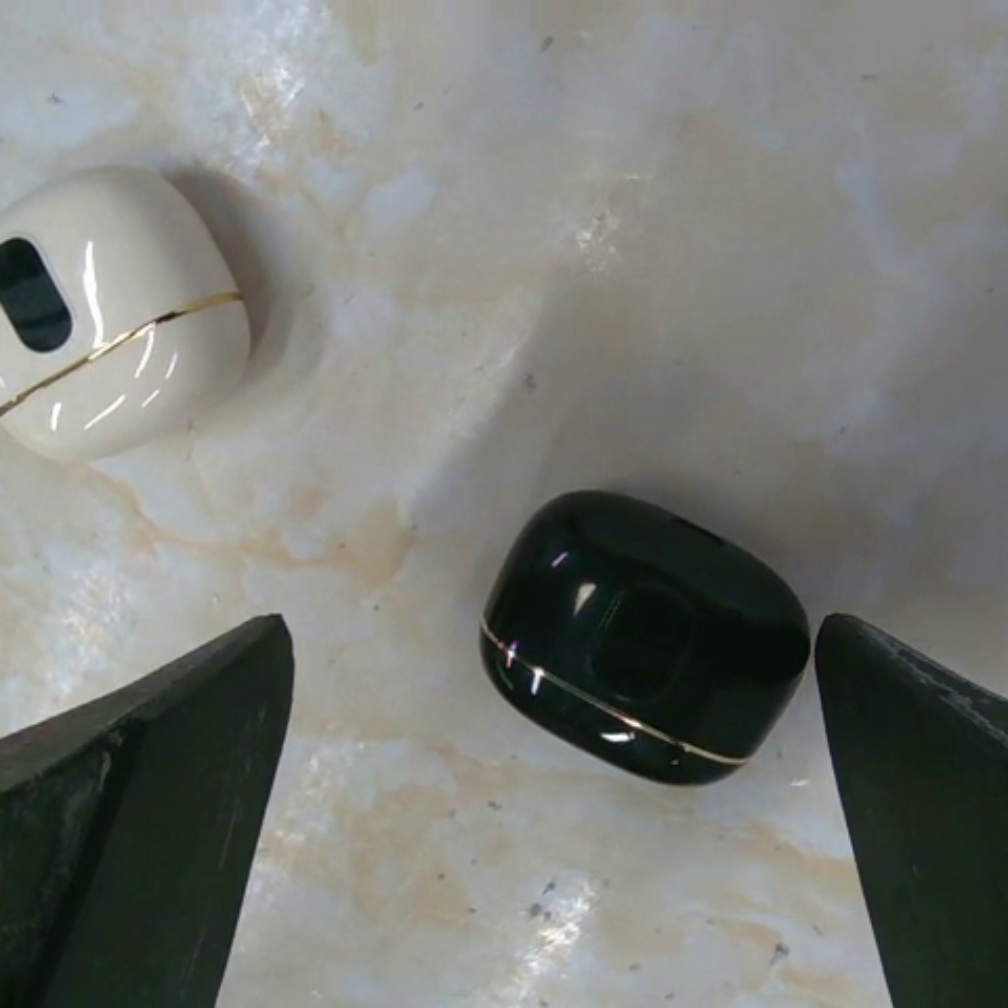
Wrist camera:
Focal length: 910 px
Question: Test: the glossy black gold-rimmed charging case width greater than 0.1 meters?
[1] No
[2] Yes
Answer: [1] No

